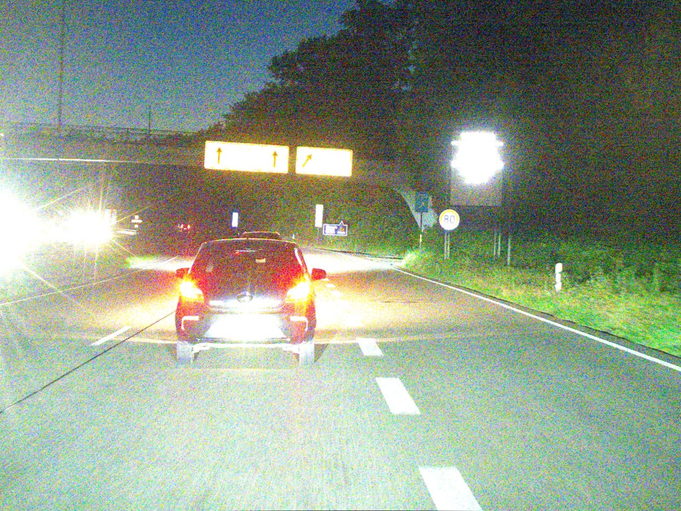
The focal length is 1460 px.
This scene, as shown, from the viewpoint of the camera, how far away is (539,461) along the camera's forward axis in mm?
10201

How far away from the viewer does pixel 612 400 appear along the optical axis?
45.9ft

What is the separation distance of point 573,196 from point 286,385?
27.6 metres

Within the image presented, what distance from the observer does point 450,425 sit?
12.1m

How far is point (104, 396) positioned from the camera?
14.2m

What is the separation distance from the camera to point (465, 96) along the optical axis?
5975 cm

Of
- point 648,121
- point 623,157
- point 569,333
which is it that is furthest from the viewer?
point 623,157

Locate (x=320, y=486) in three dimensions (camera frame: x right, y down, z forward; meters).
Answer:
(-0.12, 1.44, 9.17)

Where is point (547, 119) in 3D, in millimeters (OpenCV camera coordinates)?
(5406, -3534, 38137)

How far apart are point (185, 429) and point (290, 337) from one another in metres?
3.83

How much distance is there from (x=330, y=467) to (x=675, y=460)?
2477mm

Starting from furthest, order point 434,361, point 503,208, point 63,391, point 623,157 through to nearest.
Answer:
point 503,208 > point 623,157 > point 434,361 > point 63,391

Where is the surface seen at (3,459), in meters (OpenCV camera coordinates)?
(-2.33, 1.40, 10.08)

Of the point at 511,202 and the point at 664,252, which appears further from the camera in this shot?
the point at 511,202

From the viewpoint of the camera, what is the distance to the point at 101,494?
29.2 feet

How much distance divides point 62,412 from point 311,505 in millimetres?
4841

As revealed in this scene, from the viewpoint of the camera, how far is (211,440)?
11.2 m

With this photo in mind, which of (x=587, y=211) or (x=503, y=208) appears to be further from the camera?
(x=503, y=208)

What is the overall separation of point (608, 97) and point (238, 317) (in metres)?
19.4

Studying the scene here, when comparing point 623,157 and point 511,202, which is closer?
point 623,157

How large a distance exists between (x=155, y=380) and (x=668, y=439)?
636 cm

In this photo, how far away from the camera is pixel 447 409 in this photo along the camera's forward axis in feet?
43.2

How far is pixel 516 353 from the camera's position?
767 inches
